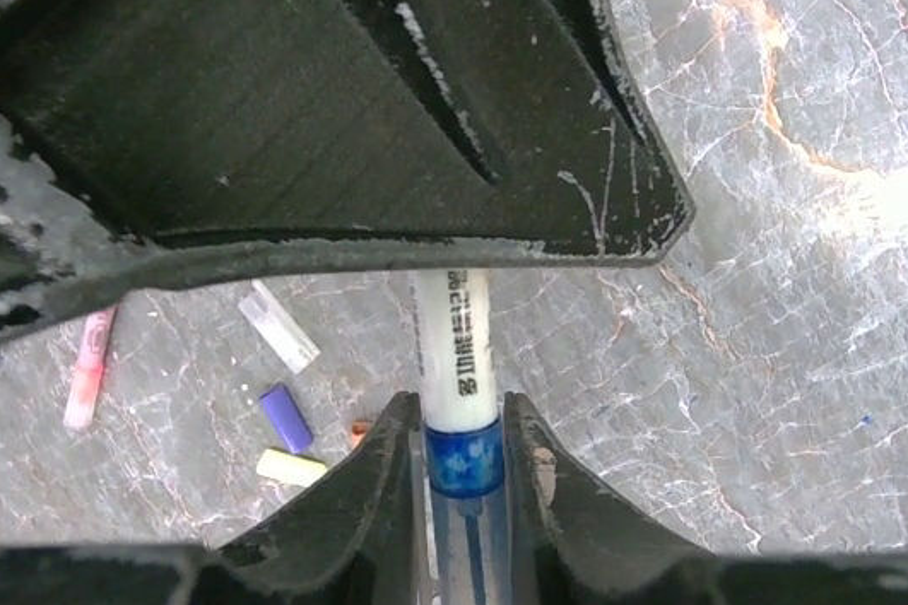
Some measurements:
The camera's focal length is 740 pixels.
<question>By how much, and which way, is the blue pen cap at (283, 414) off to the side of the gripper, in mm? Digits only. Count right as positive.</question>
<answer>-84</answer>
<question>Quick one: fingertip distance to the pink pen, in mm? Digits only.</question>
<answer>289</answer>
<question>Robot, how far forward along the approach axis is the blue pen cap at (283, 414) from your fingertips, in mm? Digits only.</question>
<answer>98</answer>
